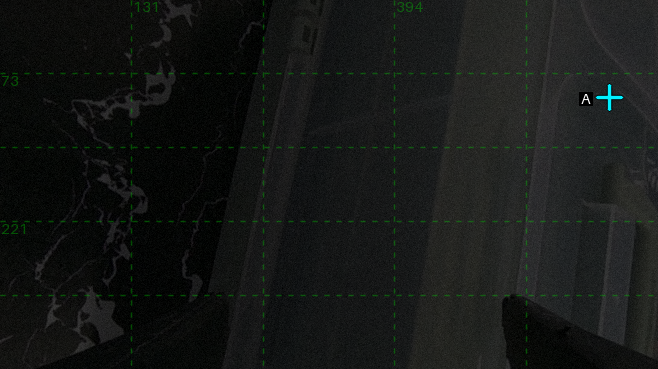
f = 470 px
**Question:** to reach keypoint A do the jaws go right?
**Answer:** Yep

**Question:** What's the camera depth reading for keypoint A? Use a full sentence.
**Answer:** In camera coordinates, keypoint A has a depth of 22.7 centimetres.

